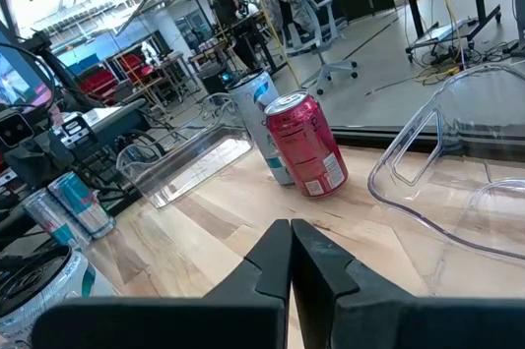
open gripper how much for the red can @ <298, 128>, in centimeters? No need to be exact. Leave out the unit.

6

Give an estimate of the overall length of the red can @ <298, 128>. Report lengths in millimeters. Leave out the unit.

129

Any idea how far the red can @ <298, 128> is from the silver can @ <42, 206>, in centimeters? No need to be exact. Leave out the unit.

50

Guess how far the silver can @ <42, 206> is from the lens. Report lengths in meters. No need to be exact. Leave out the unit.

0.57

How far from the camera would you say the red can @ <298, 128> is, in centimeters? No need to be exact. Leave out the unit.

35

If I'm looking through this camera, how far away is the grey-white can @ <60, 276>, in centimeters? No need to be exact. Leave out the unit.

18

